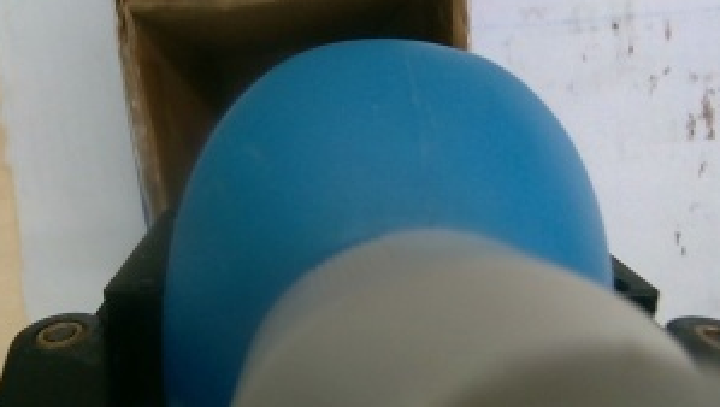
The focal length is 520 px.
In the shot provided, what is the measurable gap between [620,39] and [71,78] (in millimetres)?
337

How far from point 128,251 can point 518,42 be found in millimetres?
276

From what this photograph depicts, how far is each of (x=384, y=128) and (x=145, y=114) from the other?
97 millimetres

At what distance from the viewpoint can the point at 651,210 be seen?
34.6 cm

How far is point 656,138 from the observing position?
0.340 meters

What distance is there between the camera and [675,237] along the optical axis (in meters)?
0.350

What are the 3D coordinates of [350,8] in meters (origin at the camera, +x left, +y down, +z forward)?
(0.004, -0.066, 0.178)

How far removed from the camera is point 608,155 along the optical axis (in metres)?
0.338

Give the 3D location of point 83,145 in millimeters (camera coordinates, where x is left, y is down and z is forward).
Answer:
(177, -37, 316)

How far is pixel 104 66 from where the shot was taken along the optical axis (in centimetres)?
31.0

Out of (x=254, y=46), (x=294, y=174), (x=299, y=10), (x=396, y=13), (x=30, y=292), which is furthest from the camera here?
(x=30, y=292)

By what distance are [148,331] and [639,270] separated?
33.9 centimetres

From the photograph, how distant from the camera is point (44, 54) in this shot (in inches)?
12.07

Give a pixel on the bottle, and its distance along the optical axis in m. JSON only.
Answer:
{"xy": [396, 189], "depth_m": 0.080}

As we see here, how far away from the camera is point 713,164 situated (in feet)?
1.133

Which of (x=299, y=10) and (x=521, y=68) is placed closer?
(x=299, y=10)

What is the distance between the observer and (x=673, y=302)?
14.04 inches

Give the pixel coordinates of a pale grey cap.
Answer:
(480, 374)

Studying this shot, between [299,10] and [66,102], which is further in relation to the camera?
[66,102]
